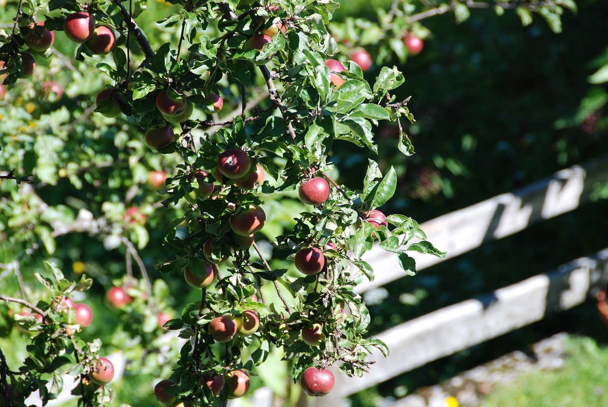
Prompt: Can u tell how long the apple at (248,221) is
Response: I'd put the apple at (248,221) at 0.2 feet.

